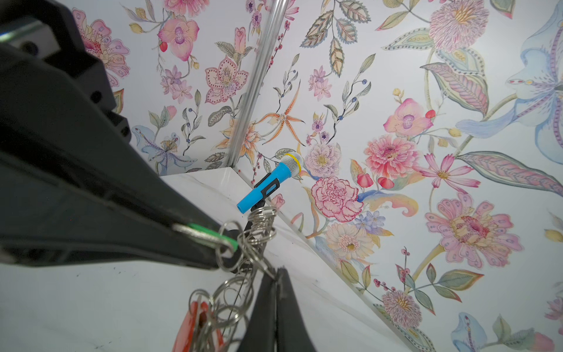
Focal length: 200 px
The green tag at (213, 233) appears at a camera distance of 8 centimetres.
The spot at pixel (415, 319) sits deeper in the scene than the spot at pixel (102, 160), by 45 centimetres.
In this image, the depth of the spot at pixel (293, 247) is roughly 59 centimetres.
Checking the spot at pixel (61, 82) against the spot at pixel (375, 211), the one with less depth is the spot at pixel (61, 82).
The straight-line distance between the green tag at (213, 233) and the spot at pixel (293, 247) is 56 centimetres.
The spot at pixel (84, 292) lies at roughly 32 centimetres from the camera.
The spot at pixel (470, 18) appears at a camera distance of 40 centimetres.
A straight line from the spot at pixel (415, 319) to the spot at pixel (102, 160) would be 72 centimetres long.
